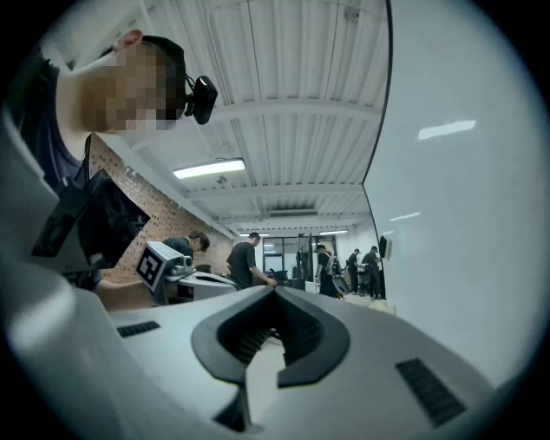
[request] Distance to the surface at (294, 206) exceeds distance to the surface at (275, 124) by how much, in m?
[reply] 2.34 metres
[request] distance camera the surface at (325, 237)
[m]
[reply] 5.02 metres
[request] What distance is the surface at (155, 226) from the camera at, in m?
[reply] 1.95 metres
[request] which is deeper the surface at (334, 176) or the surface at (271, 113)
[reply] The surface at (334, 176)
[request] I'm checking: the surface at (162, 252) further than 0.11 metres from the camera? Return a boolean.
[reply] True
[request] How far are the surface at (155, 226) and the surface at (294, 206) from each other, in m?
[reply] 3.46 metres
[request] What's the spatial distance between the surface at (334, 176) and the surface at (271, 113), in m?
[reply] 1.93 metres
